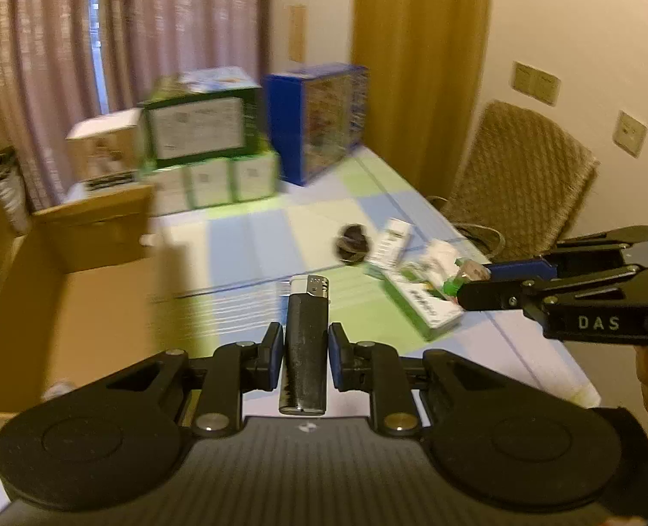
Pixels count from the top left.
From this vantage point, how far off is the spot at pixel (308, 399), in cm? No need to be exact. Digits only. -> 12
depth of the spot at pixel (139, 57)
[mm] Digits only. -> 1049
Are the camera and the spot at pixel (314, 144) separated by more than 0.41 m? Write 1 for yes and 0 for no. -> 1
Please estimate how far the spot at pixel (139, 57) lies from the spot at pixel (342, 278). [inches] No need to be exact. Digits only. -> 55
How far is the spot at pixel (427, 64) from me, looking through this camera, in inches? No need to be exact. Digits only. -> 31
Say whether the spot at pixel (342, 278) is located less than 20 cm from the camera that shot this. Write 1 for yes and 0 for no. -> 0
